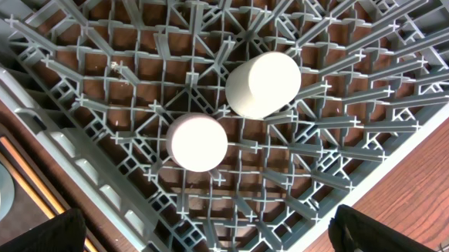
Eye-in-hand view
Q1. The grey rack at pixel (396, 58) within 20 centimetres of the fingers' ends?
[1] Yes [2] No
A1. 2

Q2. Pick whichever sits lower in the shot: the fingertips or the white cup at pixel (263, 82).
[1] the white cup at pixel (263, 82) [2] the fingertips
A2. 2

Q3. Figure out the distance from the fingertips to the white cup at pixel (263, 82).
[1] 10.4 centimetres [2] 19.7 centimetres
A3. 2

